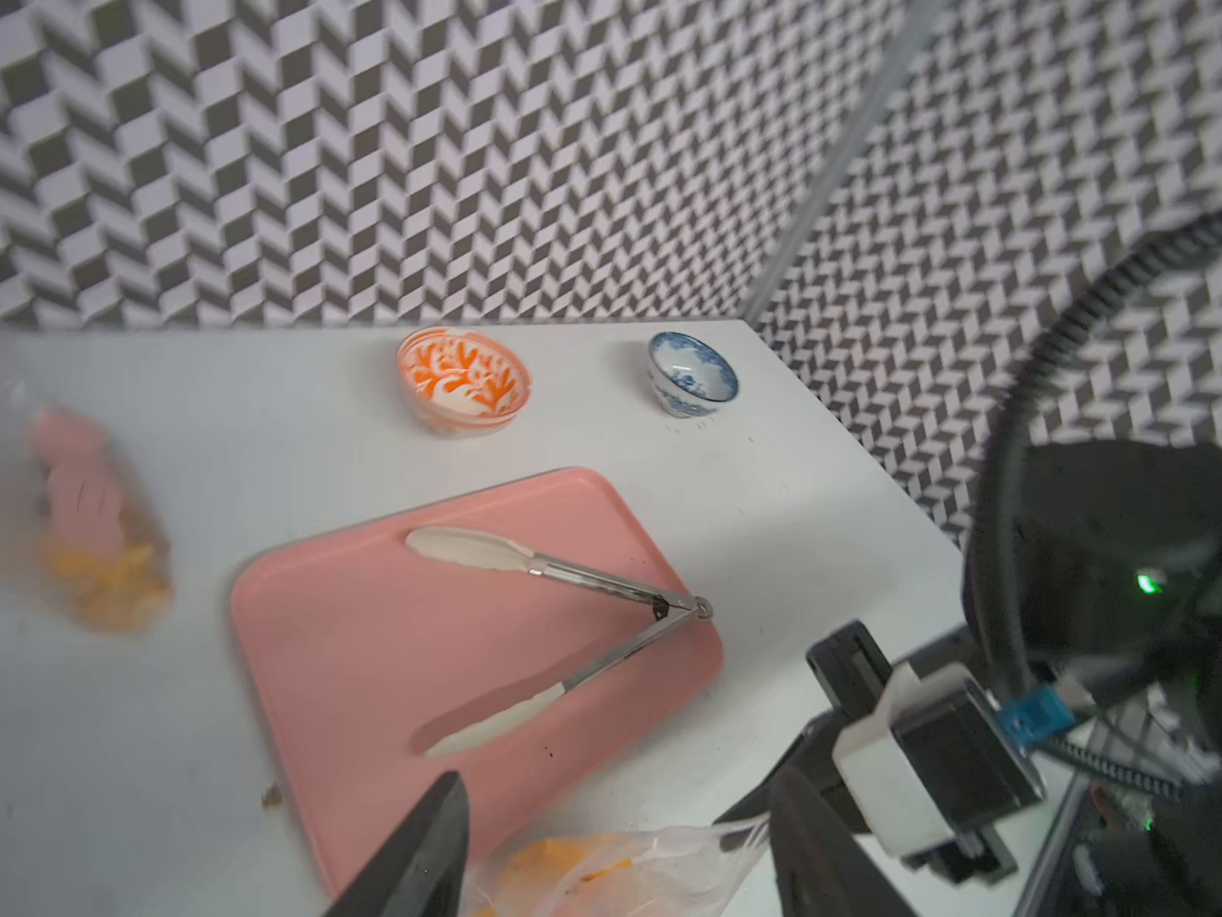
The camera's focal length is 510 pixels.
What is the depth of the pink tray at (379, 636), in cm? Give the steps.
Real span ≈ 27.3 cm
Edges: (275, 738), (649, 610)
Span in pixels = √((649 − 275)² + (738 − 610)²) = 395 px
Depth = focal length × real span / span in pixels = 510 × 27.3 / 395 = 35.2 cm
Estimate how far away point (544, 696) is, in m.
0.36
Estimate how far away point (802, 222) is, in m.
0.82
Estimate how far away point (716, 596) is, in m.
0.48
